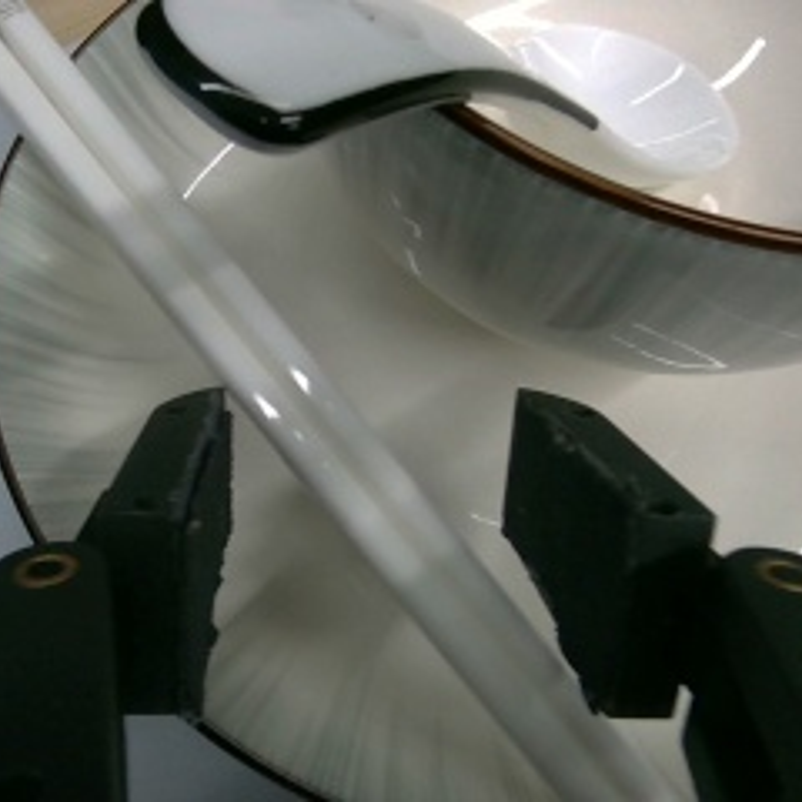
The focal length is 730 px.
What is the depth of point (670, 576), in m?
0.067
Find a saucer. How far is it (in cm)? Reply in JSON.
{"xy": [101, 335], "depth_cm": 13.0}
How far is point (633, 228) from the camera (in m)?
0.071
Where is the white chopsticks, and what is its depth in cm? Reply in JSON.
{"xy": [269, 379], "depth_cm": 9.1}
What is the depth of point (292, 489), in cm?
12.8
